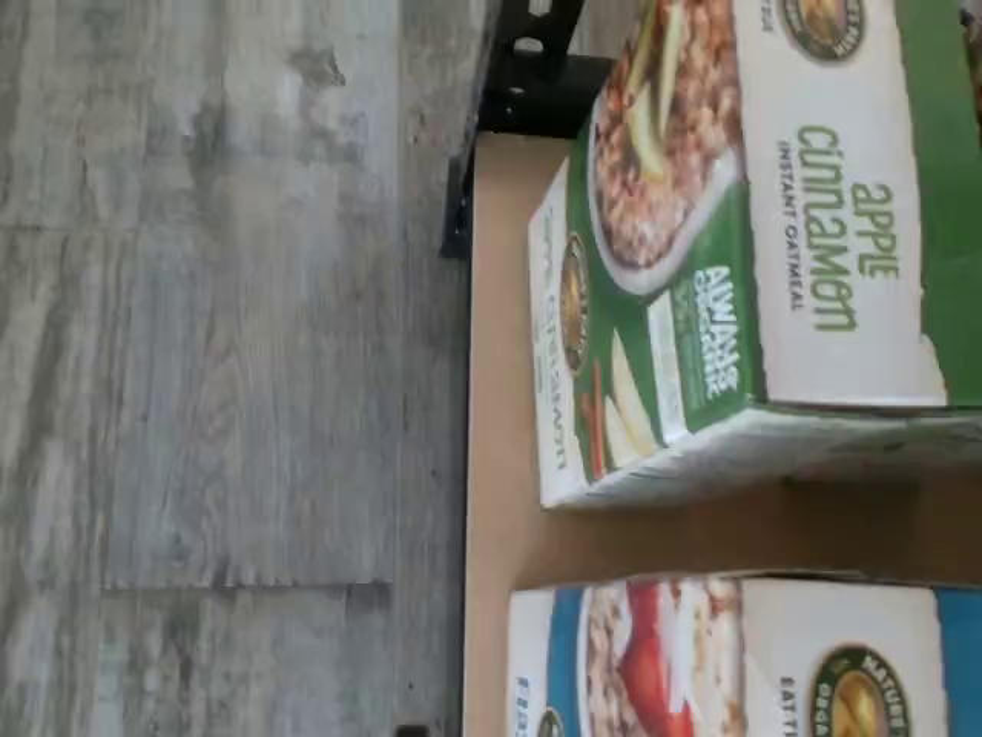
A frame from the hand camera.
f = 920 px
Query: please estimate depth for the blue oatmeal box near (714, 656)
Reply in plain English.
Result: 18.2 cm from the camera.
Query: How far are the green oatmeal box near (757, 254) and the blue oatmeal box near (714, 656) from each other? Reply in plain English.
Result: Roughly 8.4 cm.
